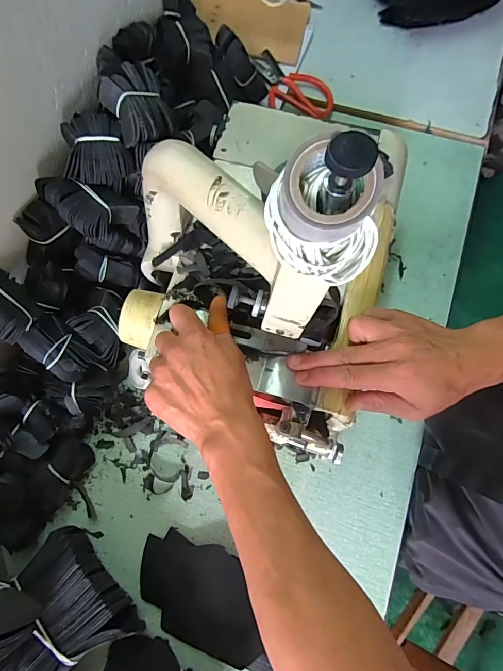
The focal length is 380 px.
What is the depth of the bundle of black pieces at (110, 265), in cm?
50.3
